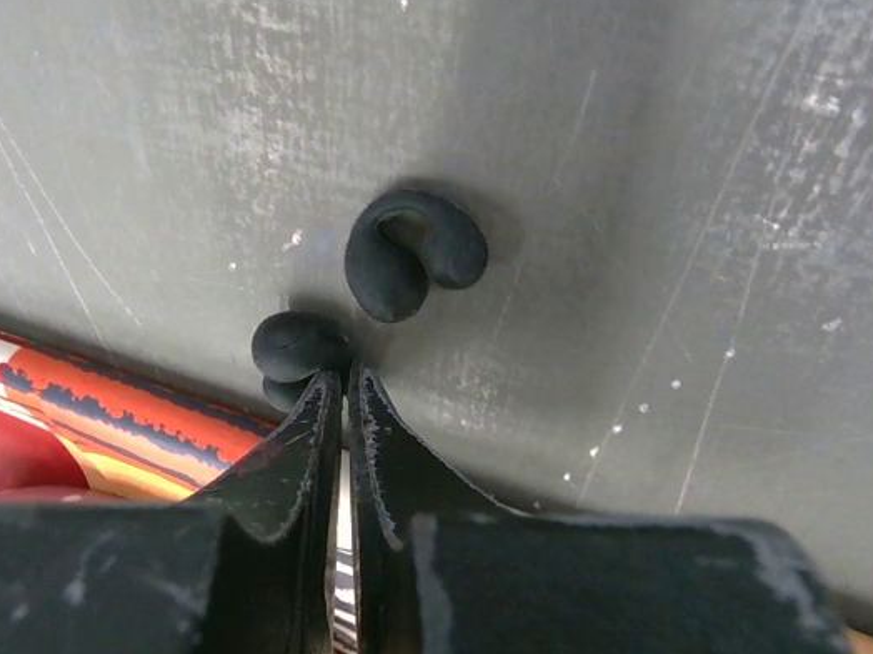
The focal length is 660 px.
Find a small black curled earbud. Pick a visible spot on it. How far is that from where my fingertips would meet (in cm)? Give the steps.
Where the fingertips would meet: pixel (346, 377), depth ~ 14.9 cm
Small black curled earbud: pixel (387, 273), depth ~ 12.0 cm
Ahead = object depth - fingertip depth = 12.0 - 14.9 = -2.9 cm
Right of the fingertips ~ 0.8 cm
Down from the fingertips ~ -2.3 cm
Distance = sqrt(ahead**2 + right**2 + down**2) = sqrt((-2.9)**2 + 0.8**2 + (-2.3)**2) = 3.8 cm
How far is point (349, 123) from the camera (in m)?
0.119
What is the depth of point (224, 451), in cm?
16.7
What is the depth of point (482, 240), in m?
0.115
